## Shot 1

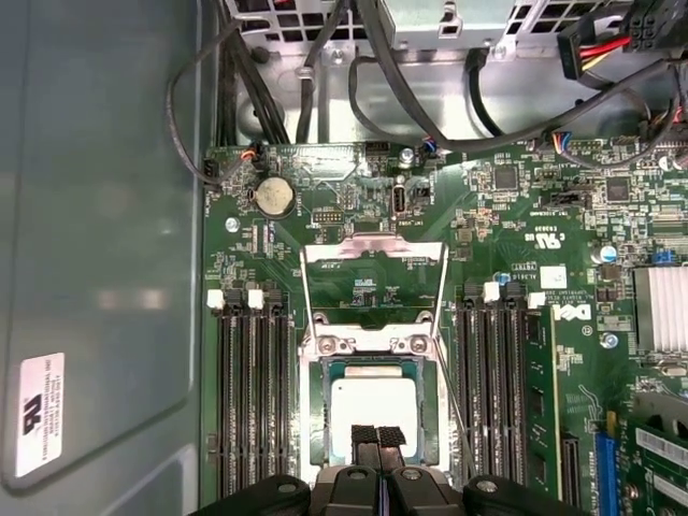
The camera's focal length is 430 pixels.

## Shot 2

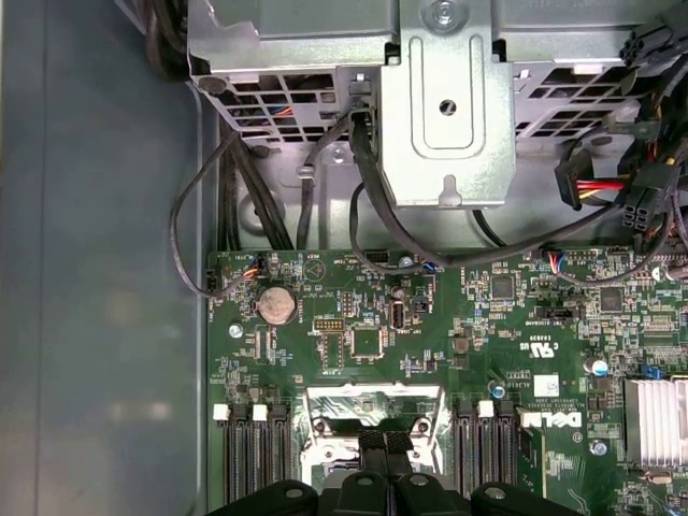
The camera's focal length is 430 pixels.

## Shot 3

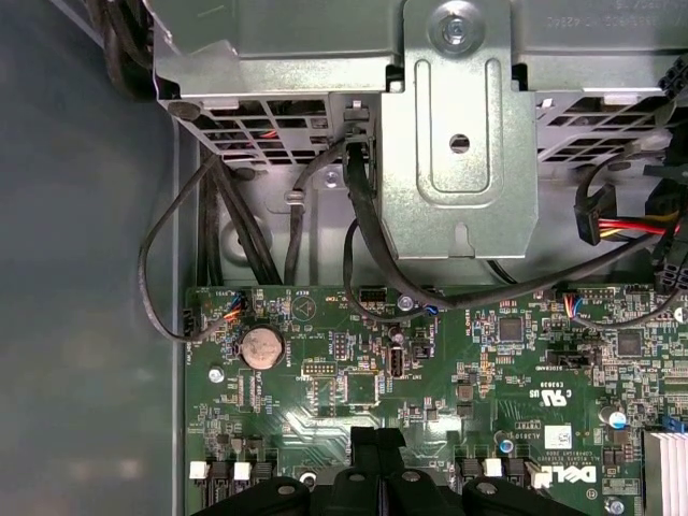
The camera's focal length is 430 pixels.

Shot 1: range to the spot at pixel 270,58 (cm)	25
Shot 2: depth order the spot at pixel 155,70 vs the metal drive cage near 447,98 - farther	spot at pixel 155,70
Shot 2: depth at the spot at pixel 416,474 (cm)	11
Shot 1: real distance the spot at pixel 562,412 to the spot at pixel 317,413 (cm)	12
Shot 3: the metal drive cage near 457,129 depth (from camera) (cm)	13
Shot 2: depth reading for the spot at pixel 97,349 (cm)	14
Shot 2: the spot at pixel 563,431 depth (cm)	23
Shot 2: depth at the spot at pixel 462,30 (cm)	15
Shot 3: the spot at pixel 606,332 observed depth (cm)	21
